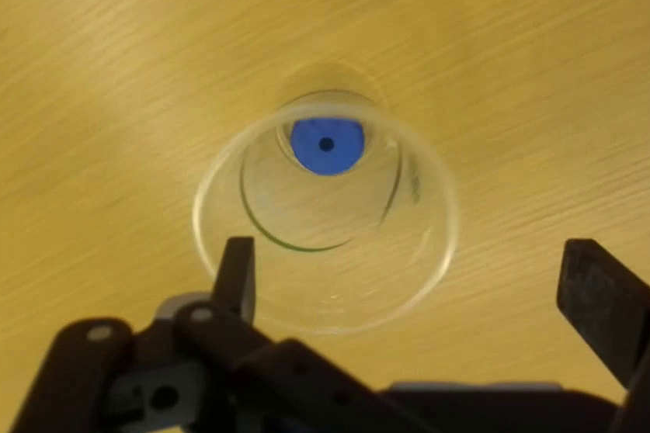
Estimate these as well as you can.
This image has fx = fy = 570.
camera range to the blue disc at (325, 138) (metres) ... 0.29
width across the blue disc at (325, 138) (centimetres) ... 4
